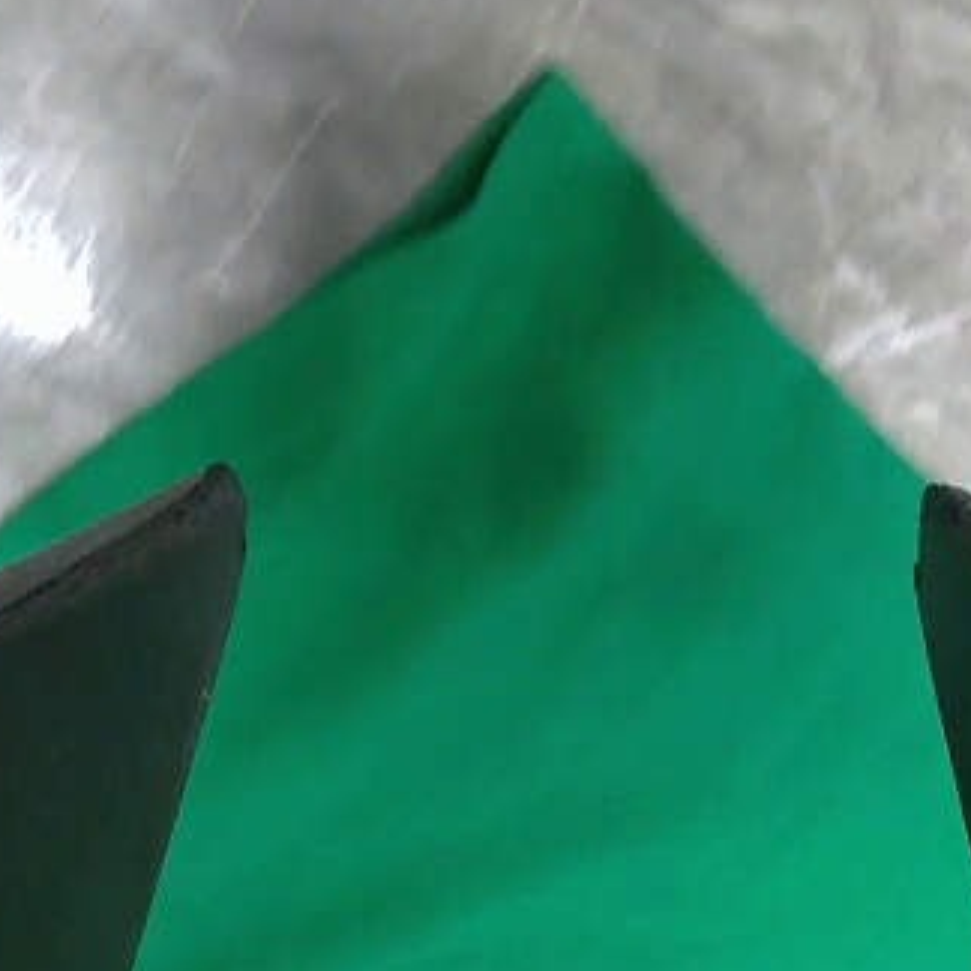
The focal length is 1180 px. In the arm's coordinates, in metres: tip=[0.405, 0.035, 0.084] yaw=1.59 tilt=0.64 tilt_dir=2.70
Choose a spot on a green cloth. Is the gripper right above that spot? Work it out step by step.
Green cloth: at (570, 792)
Spot straight below the gripper: (471, 349)
Error right in the picture ≈ 0.019 m
Error up in the picture ≈ -0.103 m
Picture right, in the arm's axes = (cos(yaw), sin(yaw)) = (cos(1.59), sin(1.59)) = (-0.019, 1.000)
Picture up, in the arm's axes = (-sin(yaw), cos(yaw)) = (-1.000, -0.019)
Move = error right * picture right + error up * picture up = 0.019 * (-0.019, 1.000) + (-0.103) * (-1.000, -0.019) = (0.103, 0.021) m
Goal = tip + move = (0.405, 0.035) + (0.103, 0.021) = (0.508, 0.056) m
Distance to move = sqrt(0.103^2 + 0.021^2) = 0.105 m
Lined up (within 0.02 m)? 0.105 >= 0.02, so no
